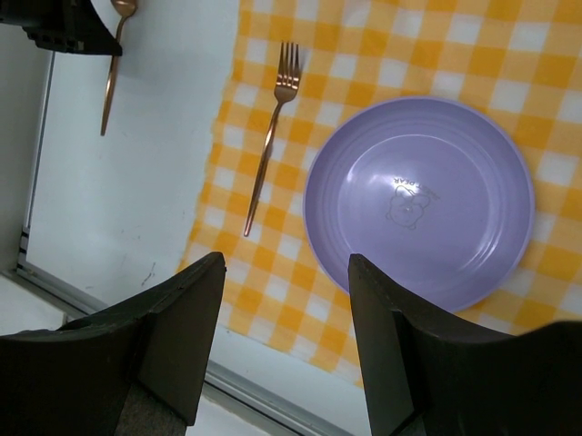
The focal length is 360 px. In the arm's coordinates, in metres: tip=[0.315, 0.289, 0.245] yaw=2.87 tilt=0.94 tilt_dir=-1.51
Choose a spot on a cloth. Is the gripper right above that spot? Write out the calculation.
Cloth: at (500, 56)
Going straight down, the gripper lands at: (387, 235)
Gap right in the image ≈ 0.097 m
Gap up in the image ≈ 0.158 m
Image right, in the arm's axes = (cos(yaw), sin(yaw)) = (cos(2.87), sin(2.87)) = (-0.963, 0.268)
Image up, in the arm's axes = (-sin(yaw), cos(yaw)) = (-0.268, -0.963)
Move = gap right × image right + gap up × image up = 0.097 × (-0.963, 0.268) + 0.158 × (-0.268, -0.963) = (-0.136, -0.126) m
Goal = tip + move = (0.315, 0.289) + (-0.136, -0.126) = (0.179, 0.163) m
Length of the move = √((-0.136)² + (-0.126)²) = 0.185 m
Lined up (within 0.02 m)? 0.185 ≥ 0.02, so no
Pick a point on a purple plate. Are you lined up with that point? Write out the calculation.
Purple plate: at (419, 186)
Going straight down, the gripper lands at: (387, 235)
Gap right in the image ≈ 0.030 m
Gap up in the image ≈ 0.047 m
Image right, in the arm's axes = (cos(yaw), sin(yaw)) = (cos(2.87), sin(2.87)) = (-0.963, 0.268)
Image up, in the arm's axes = (-sin(yaw), cos(yaw)) = (-0.268, -0.963)
Move = gap right × image right + gap up × image up = 0.030 × (-0.963, 0.268) + 0.047 × (-0.268, -0.963) = (-0.041, -0.037) m
Goal = tip + move = (0.315, 0.289) + (-0.041, -0.037) = (0.274, 0.252) m
Length of the move = √((-0.041)² + (-0.037)²) = 0.055 m
Lined up (within 0.02 m)? 0.055 ≥ 0.02, so no
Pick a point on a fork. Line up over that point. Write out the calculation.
Fork: at (289, 72)
Going straight down, the gripper lands at: (387, 235)
Gap right in the image ≈ -0.103 m
Gap up in the image ≈ 0.174 m
Image right, in the arm's axes = (cos(yaw), sin(yaw)) = (cos(2.87), sin(2.87)) = (-0.963, 0.268)
Image up, in the arm's axes = (-sin(yaw), cos(yaw)) = (-0.268, -0.963)
Move = gap right × image right + gap up × image up = -0.103 × (-0.963, 0.268) + 0.174 × (-0.268, -0.963) = (0.053, -0.195) m
Goal = tip + move = (0.315, 0.289) + (0.053, -0.195) = (0.368, 0.094) m
Length of the move = √(0.053² + (-0.195)²) = 0.202 m
Lined up before moving (within 0.02 m)? 0.202 ≥ 0.02, so no
